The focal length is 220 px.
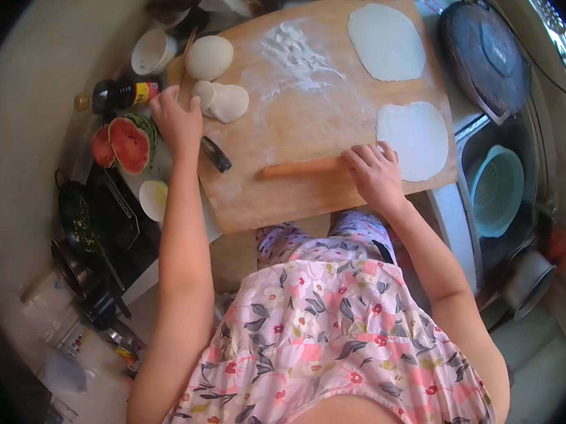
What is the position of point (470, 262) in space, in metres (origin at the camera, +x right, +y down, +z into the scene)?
(0.579, 0.159, 0.472)

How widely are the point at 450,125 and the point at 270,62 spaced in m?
0.387

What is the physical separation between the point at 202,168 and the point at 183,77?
0.218 m

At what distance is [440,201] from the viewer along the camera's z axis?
0.433 metres

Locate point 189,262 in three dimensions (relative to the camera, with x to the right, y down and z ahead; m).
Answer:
(-0.135, 0.073, 0.289)

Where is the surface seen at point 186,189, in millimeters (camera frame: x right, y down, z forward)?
(-142, -33, 299)

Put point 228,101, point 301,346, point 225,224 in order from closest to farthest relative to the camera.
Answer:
point 301,346 → point 228,101 → point 225,224

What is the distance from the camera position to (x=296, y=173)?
0.406 m

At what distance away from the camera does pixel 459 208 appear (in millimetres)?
426

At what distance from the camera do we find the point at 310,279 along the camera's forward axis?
0.271 meters

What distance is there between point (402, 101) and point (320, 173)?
22.6cm

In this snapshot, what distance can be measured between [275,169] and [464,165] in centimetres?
58.8

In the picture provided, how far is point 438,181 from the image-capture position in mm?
379

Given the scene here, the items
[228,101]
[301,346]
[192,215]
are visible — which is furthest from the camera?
[228,101]

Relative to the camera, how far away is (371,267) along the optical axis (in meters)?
0.274

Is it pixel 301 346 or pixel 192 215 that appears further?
pixel 192 215

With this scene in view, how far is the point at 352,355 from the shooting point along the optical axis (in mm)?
173

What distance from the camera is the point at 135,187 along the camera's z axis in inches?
21.77

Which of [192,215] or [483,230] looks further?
[483,230]

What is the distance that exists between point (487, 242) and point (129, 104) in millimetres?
1199

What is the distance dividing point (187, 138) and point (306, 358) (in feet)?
1.085

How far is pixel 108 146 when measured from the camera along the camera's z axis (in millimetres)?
438

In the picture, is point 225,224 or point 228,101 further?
point 225,224
